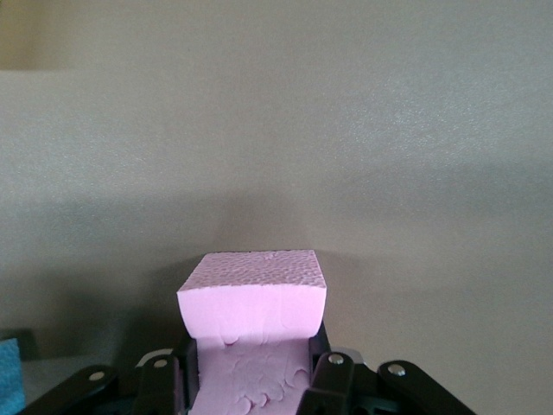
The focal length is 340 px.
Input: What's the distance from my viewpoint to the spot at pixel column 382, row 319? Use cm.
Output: 19.3cm
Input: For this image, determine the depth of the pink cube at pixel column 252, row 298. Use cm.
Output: 12.9cm
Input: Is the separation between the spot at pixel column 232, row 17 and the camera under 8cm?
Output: No
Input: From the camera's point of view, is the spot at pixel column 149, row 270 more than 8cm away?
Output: Yes
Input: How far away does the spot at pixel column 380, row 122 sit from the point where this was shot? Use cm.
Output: 18.2cm
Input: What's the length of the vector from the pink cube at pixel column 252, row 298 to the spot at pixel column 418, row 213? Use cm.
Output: 11.0cm
